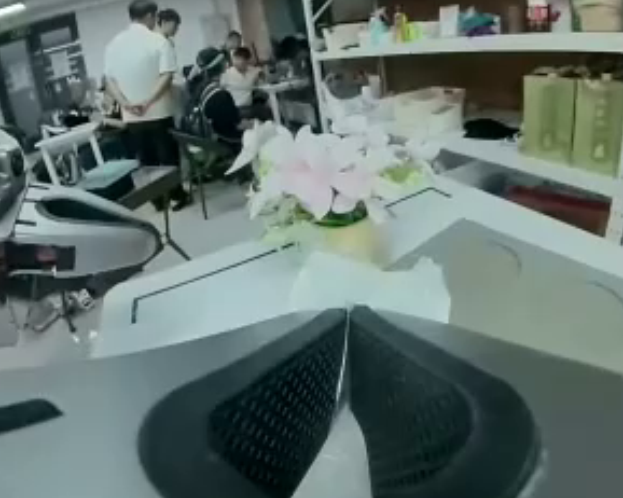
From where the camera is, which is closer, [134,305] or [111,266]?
[111,266]

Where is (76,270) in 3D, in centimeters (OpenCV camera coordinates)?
(-15.9, 2.2, 20.7)

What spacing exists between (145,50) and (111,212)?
2.423 metres

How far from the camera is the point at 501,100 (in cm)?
151.7

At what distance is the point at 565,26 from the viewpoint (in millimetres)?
669

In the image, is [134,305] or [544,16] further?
[544,16]

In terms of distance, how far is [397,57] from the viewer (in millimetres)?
2070

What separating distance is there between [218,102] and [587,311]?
2.304 metres

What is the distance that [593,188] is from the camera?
2.549 feet

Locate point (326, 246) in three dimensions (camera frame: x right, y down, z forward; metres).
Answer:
(0.016, -0.002, 0.367)

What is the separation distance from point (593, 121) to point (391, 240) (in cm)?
82.9

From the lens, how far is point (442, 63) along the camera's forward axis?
68.77 inches

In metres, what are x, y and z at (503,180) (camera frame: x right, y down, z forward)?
(0.984, -0.313, 1.487)

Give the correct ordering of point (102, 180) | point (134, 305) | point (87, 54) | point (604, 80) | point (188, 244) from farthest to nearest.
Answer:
point (87, 54), point (188, 244), point (102, 180), point (604, 80), point (134, 305)

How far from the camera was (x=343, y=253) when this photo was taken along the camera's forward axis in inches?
14.45

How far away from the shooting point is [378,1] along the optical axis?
1928 millimetres

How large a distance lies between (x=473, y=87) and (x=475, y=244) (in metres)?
1.806

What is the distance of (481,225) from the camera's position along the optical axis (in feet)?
1.142

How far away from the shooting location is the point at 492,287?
10.78 inches

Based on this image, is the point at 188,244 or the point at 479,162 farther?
the point at 188,244

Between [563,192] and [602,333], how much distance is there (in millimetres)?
1489

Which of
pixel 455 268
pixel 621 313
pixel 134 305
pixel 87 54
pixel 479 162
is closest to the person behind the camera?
pixel 621 313

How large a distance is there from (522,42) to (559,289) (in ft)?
3.058
